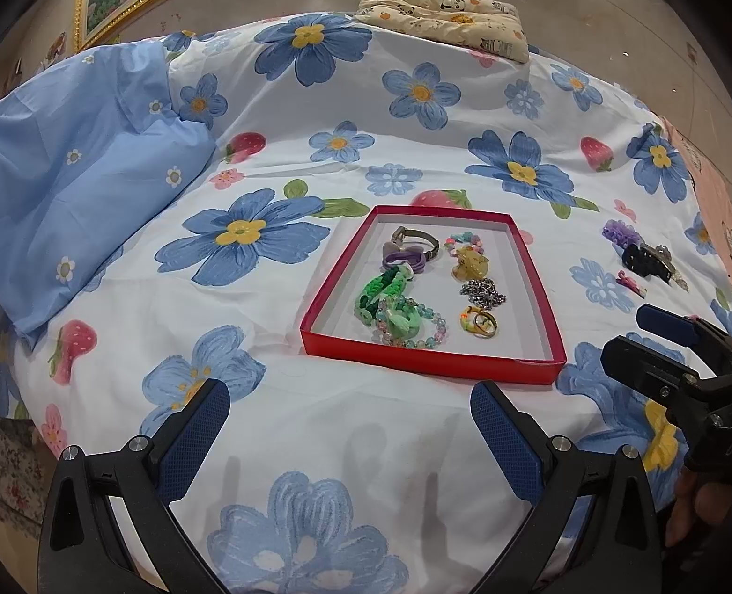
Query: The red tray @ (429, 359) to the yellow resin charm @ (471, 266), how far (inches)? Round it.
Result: Around 6 in.
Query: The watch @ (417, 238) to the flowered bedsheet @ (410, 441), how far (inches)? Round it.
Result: Around 11 in.
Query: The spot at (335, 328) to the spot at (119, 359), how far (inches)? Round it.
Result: Around 9 in.
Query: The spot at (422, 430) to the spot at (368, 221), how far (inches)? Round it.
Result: Around 12 in.
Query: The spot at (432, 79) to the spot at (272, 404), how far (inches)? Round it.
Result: Around 27 in.
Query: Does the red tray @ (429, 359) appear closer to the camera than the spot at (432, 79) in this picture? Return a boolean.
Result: true
